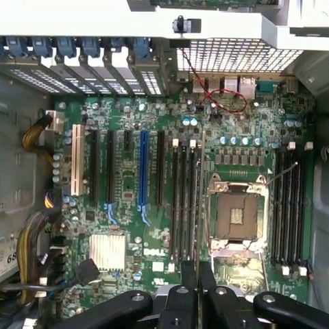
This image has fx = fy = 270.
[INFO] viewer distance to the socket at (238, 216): 32.9 cm.
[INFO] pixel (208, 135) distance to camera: 33.1 cm.
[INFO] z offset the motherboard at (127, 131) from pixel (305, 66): 8.2 cm.
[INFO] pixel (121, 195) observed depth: 34.0 cm.
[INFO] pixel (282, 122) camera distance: 32.4 cm.
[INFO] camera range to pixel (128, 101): 33.8 cm.
